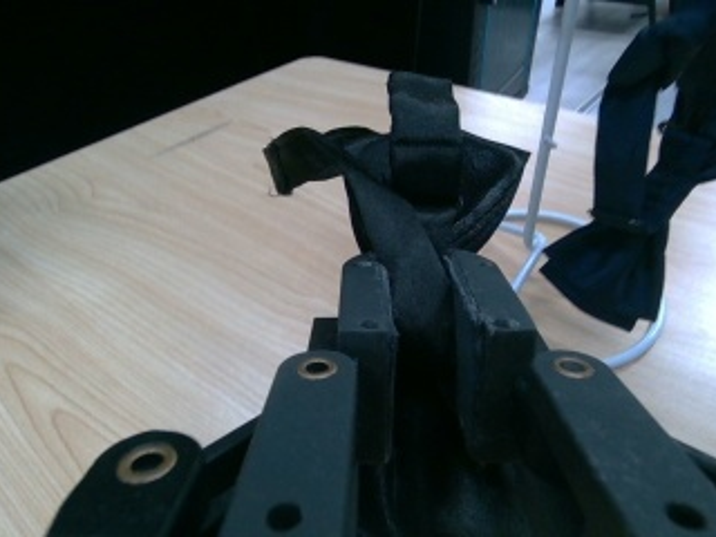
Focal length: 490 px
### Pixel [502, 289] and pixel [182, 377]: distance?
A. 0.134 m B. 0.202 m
B

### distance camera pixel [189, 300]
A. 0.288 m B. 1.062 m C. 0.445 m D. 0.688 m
A

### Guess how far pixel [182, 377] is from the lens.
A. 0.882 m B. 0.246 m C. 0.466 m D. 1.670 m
B

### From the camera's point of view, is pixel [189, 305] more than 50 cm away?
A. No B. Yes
A

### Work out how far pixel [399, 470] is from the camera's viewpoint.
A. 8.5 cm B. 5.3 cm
A

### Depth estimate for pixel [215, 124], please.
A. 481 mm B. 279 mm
A

